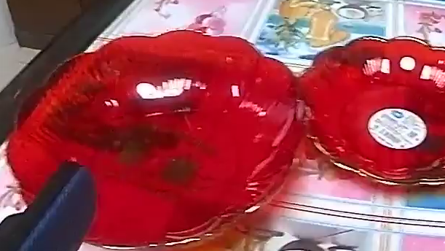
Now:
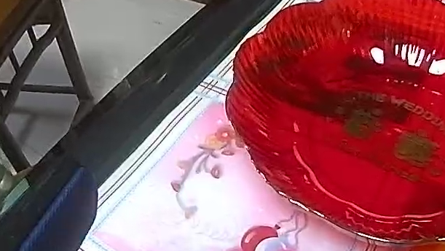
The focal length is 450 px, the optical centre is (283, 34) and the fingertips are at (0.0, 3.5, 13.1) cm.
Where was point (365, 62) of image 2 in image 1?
[137, 98]
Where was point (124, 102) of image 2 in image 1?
out of view
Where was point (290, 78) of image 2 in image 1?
[72, 121]
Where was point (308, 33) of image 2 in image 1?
[84, 81]
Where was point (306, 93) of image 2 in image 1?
[89, 132]
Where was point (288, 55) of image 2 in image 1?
[68, 103]
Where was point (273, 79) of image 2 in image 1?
[57, 124]
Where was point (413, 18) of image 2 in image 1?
[179, 53]
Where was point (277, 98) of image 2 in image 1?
[60, 139]
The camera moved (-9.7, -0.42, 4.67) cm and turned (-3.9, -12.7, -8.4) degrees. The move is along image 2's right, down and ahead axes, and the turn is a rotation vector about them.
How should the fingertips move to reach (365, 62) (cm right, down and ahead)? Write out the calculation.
Match in image 1: (137, 98)
Lens distortion: small
Without the rotation = (137, 98) rotated by (3.9, 12.7, 8.4) degrees = (237, 51)
Parallax in x = 237 - 365 = -128 px
Pixels from centre = 237 - 283 = -46 px
Depth = (focal length * move right - pixels from centre * move ahead) / parallax = (450 * (-9.7) - (-46) * 4.67) / (-128) = (-4365 - (-214.82)) / (-128) = -4150.18 / (-128) = 32.4 cm
Right of the camera = (x - centre x) * depth / focal length = (365 - 283) * 32.4 / 450 = 5.9 cm
Down from the camera = (y - centre y) * depth / focal length = (62 - 34) * 32.4 / 450 = 2.0 cm
Offset = (right, down, depth) - fingertips = (5.9, 2.0, 32.4) - (0.0, 3.5, 13.1) = (5.9, -1.5, 19.3) cm
Between the fingers? no
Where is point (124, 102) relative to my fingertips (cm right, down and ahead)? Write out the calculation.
Match in image 1: out of view, so can't triangulate
Depth by eye: about 29.3 cm
Right of the camera: about -11.0 cm
Down from the camera: about 4.6 cm
Offset = (right, down, depth) - fingertips = (-11.0, 4.6, 29.3) - (0.0, 3.5, 13.1) = (-11.0, 1.1, 16.2) cm
Between the fingers? no
